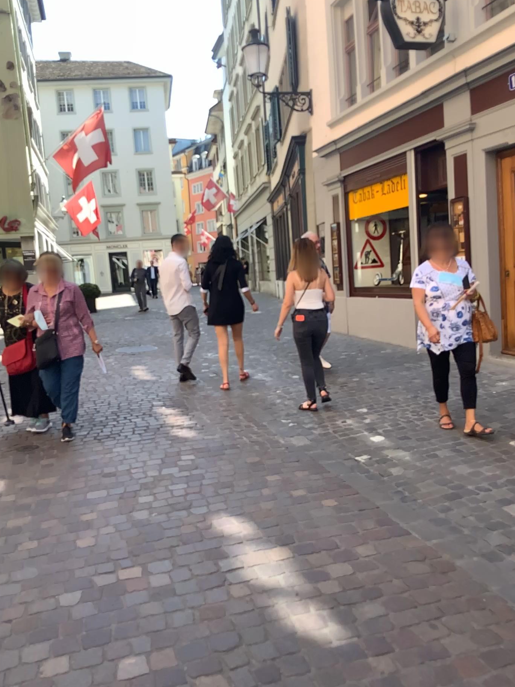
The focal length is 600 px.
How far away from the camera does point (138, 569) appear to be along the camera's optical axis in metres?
2.71

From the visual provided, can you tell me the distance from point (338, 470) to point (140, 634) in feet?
6.33

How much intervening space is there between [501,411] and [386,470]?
135 centimetres

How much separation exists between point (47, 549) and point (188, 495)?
857 millimetres

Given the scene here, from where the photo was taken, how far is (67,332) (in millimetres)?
4874

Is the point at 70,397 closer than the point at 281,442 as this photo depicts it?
No

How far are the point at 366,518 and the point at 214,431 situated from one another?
1967 mm

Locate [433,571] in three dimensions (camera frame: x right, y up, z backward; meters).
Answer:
(0.76, -0.99, -2.59)

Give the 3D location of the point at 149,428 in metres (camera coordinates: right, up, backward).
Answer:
(-0.90, -0.71, -5.00)

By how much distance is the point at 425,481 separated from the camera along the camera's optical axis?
359 centimetres

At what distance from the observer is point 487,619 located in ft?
7.30

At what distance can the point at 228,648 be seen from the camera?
2.13 m

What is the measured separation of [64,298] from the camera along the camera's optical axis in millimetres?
4921

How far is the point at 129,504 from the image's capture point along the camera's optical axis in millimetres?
3452

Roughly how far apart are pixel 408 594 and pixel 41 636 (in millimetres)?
1432

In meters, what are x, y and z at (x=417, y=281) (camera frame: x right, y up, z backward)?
(1.18, 0.46, -4.40)

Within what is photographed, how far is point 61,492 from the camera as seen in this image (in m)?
3.69

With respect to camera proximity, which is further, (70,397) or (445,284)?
(70,397)

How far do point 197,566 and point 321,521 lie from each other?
74 centimetres

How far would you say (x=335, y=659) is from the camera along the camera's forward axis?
204 cm
